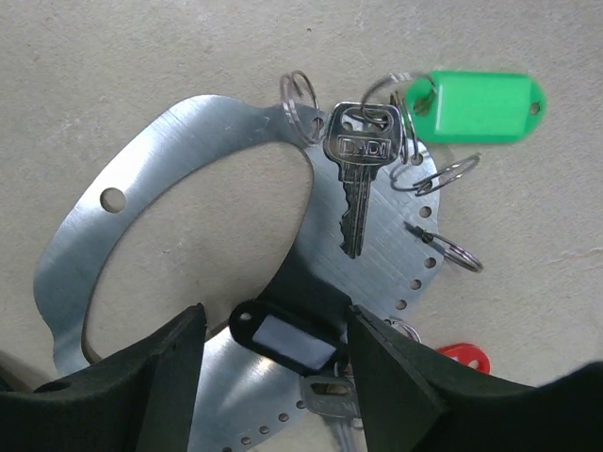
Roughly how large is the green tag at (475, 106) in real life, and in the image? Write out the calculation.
Physical span ≈ 4.7 cm
Edges: (407, 106), (545, 106)
Span in pixels = 545 - 407 = 138 px
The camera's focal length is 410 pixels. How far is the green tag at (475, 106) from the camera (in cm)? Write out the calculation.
Distance = focal length · physical span / span in pixels = 410 · 4.7 / 138 = 14.0 cm
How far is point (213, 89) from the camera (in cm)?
13.4
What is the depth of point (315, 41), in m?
0.130
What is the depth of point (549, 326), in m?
0.160
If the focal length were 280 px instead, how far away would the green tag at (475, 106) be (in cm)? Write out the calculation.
Distance = focal length · physical span / span in pixels = 280 · 4.7 / 138 = 9.5 cm
